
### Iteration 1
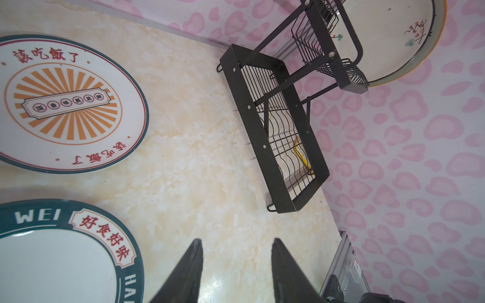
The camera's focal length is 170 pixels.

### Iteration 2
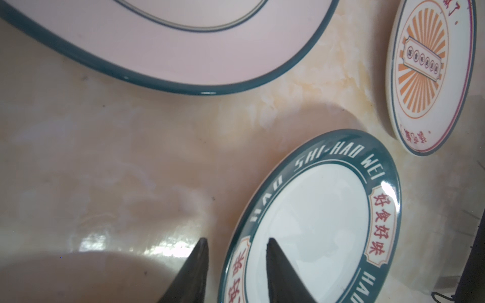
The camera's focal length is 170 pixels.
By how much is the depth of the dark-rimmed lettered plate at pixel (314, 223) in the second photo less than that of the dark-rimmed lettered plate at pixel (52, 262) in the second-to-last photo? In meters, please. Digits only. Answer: 0.029
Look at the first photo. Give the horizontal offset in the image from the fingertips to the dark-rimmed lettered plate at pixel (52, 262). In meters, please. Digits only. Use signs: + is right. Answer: -0.194
